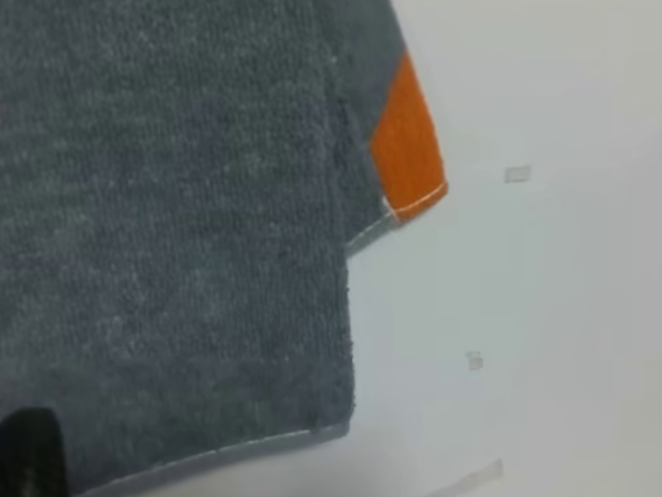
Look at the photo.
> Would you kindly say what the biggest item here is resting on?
The grey cloth is lying on a white surface.
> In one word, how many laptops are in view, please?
Zero
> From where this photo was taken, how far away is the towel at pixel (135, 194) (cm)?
23.4 cm
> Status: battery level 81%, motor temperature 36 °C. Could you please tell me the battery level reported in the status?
81%
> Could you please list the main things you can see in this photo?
Grey cloth with orange patch, white surface, dark object at edge
